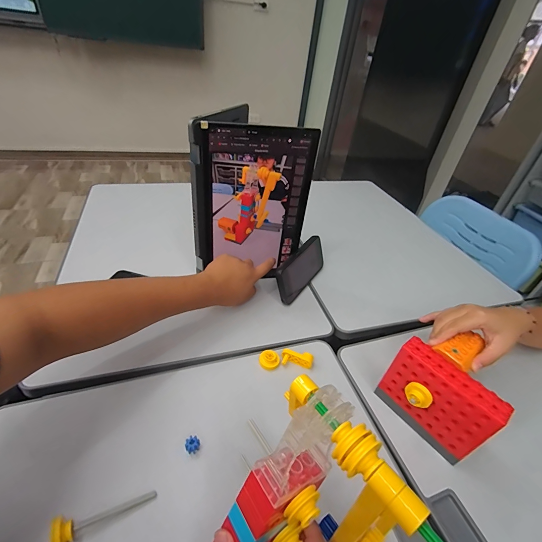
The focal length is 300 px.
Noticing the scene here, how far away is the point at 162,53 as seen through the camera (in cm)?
232.3

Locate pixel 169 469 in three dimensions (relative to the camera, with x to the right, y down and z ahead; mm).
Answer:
(-121, 238, 359)

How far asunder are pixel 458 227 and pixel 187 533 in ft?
3.617

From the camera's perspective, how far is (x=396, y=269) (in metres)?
0.873

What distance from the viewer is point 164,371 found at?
45.4 centimetres

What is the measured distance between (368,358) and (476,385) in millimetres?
183

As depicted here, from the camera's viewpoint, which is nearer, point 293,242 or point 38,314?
point 38,314

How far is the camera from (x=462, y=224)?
3.327ft

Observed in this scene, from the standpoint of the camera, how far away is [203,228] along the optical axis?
1.799 ft

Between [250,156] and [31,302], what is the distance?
1.151 feet

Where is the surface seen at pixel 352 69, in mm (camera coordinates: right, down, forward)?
(635, -1567, 2334)

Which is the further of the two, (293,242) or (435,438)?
(293,242)

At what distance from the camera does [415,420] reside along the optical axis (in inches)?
16.28

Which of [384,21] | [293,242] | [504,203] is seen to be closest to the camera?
[293,242]

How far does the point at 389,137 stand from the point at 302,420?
1889 millimetres

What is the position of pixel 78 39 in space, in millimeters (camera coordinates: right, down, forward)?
(-1338, -1612, 2082)

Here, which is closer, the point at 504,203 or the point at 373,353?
the point at 373,353

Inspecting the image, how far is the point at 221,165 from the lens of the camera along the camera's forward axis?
0.479 m

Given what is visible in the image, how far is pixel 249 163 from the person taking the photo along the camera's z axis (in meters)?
0.489

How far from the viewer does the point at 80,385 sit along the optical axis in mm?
425

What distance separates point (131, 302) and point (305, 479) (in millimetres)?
290

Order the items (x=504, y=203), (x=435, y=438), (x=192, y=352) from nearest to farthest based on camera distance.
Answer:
(x=435, y=438) → (x=192, y=352) → (x=504, y=203)

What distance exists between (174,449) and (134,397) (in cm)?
9.4
